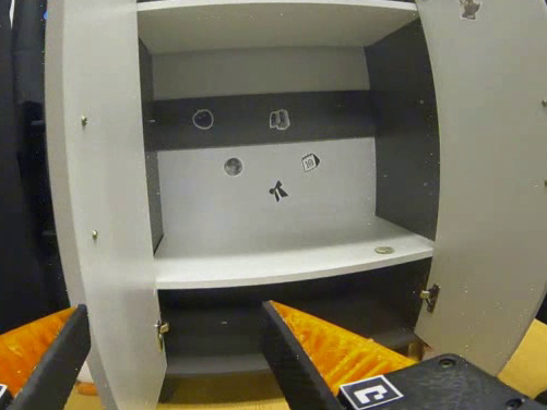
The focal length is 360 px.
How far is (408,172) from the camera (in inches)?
25.41

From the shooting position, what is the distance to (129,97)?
0.347 metres

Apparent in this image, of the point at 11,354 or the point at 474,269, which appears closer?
the point at 11,354

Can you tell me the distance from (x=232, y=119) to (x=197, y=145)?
9.4 centimetres

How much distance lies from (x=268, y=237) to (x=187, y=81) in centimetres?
39.2

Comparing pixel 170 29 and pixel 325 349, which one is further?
pixel 170 29

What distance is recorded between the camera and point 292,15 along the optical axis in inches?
18.87

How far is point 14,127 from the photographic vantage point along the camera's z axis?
33.64 inches

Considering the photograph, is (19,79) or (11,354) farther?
(19,79)

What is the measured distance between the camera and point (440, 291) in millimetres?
535

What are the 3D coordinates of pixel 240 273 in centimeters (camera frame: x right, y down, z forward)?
(-4.4, 11.4, 51.0)

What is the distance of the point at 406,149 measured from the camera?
2.109 feet

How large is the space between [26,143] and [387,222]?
105.9 centimetres

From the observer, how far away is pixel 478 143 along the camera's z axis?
1.394 ft

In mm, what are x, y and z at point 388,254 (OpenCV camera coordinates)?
(193, 96, 562)

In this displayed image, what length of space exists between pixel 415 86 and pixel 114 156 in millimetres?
519

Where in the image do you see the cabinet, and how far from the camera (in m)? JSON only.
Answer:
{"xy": [261, 86], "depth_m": 0.694}

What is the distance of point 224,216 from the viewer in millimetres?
751
